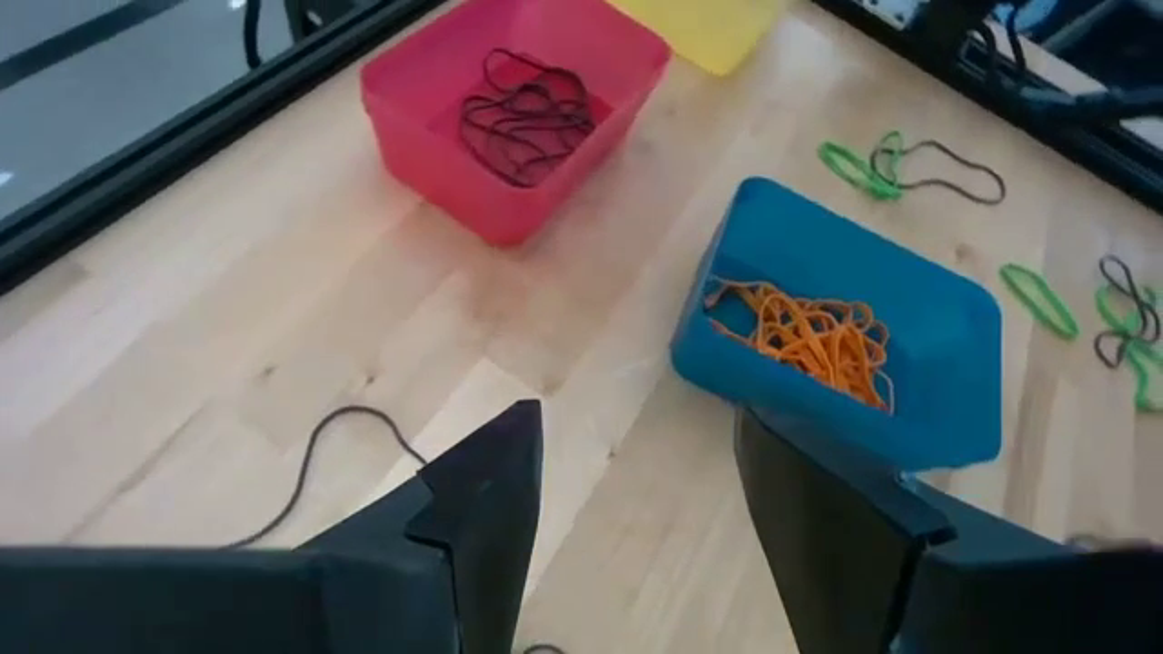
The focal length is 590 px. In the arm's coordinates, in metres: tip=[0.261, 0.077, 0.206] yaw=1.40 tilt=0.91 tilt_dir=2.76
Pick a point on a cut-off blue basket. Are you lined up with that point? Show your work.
Cut-off blue basket: at (785, 244)
Spot straight below the gripper: (494, 586)
Offset right in the picture: about 0.174 m
Offset up in the picture: about 0.216 m
Picture right, in the arm's axes = (cos(yaw), sin(yaw)) = (cos(1.40), sin(1.40)) = (0.170, 0.985)
Picture up, in the arm's axes = (-sin(yaw), cos(yaw)) = (-0.985, 0.170)
Move = offset right * picture right + offset up * picture up = 0.174 * (0.170, 0.985) + 0.216 * (-0.985, 0.170) = (-0.183, 0.208) m
Target = tip + move = (0.261, 0.077) + (-0.183, 0.208) = (0.078, 0.285) m
Distance to move = sqrt((-0.183)^2 + 0.208^2) = 0.277 m
Lined up (within 0.02 m)? 0.277 >= 0.02, so no
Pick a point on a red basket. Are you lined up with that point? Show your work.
Red basket: at (575, 35)
Spot straight below the gripper: (494, 586)
Offset right in the picture: about 0.023 m
Offset up in the picture: about 0.375 m
Picture right, in the arm's axes = (cos(yaw), sin(yaw)) = (cos(1.40), sin(1.40)) = (0.170, 0.985)
Picture up, in the arm's axes = (-sin(yaw), cos(yaw)) = (-0.985, 0.170)
Move = offset right * picture right + offset up * picture up = 0.023 * (0.170, 0.985) + 0.375 * (-0.985, 0.170) = (-0.365, 0.086) m
Target = tip + move = (0.261, 0.077) + (-0.365, 0.086) = (-0.104, 0.163) m
Distance to move = sqrt((-0.365)^2 + 0.086^2) = 0.375 m
Lined up (within 0.02 m)? 0.375 >= 0.02, so no
